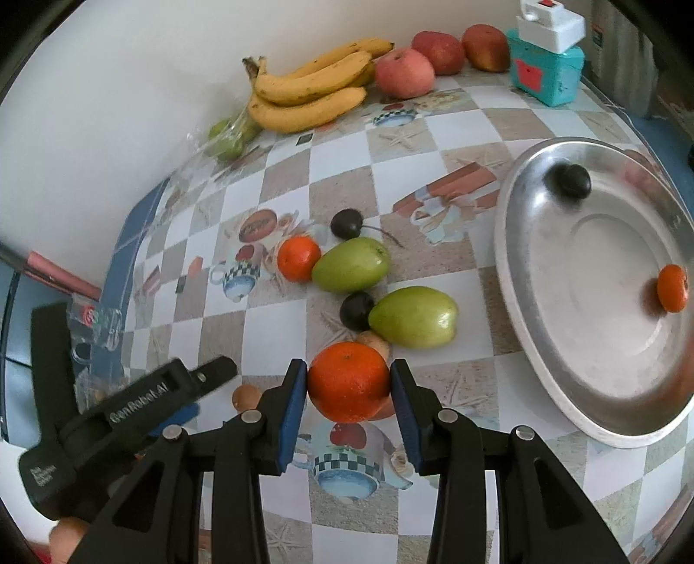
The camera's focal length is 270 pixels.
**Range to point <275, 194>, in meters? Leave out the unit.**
0.272

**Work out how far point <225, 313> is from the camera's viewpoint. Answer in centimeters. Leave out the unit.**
24.7

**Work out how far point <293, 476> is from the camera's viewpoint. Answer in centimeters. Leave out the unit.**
16.8

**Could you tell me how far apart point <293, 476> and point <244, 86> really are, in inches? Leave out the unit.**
21.6

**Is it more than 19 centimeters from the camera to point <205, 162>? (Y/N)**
Y

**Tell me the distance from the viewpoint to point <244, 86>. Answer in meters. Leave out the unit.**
0.330

